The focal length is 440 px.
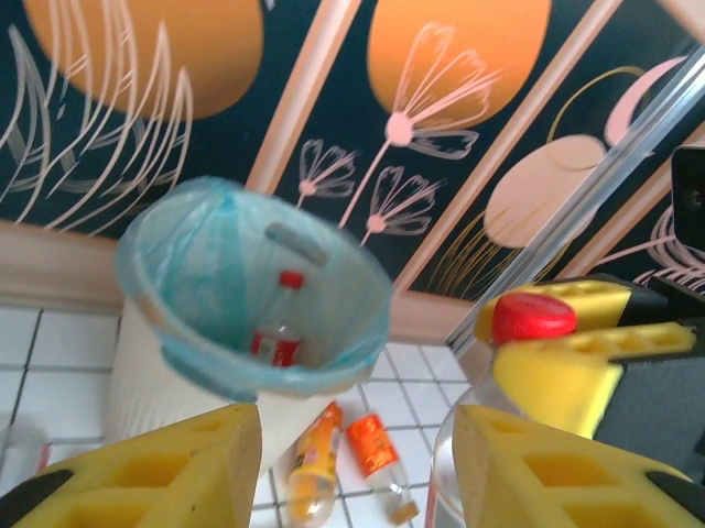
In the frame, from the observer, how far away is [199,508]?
0.061 meters

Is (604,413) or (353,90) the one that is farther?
(353,90)

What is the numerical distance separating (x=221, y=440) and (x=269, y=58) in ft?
1.740

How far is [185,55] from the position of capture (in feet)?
1.604

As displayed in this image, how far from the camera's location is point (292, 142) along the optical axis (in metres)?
0.600

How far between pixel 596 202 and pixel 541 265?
16.2 centimetres

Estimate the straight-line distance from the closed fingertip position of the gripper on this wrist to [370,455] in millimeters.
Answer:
590

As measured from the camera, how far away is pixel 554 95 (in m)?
0.681

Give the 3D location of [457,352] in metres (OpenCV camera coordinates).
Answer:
(0.259, 0.208, 1.050)

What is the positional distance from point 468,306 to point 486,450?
97.4 centimetres

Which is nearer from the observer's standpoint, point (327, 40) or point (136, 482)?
point (136, 482)

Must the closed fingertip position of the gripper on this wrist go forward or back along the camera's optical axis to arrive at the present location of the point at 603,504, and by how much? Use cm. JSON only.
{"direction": "back", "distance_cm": 3.7}

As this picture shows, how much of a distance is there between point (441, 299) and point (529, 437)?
0.899 m

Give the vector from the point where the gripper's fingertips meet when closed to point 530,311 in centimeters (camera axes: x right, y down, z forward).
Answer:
(6.7, -1.7, 7.1)

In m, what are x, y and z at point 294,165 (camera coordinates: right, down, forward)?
(-0.080, -0.145, 0.625)

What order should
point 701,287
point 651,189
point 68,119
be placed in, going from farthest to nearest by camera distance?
1. point 651,189
2. point 701,287
3. point 68,119

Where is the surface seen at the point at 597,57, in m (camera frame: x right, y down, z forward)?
(0.377, -0.319, 0.658)

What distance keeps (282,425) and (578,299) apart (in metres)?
0.303

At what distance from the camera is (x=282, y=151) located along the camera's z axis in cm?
60.5

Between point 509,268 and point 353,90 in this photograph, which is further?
point 509,268

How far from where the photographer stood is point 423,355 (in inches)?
37.53

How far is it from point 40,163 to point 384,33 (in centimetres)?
44.9

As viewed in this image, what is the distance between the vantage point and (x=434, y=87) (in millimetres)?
610

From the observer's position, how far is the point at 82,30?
444 mm

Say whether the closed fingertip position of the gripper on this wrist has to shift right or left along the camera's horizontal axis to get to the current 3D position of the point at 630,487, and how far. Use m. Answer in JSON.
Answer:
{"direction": "right", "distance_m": 0.037}

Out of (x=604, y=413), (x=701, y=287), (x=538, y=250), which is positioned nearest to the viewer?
(x=604, y=413)

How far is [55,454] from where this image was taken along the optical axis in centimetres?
48.5
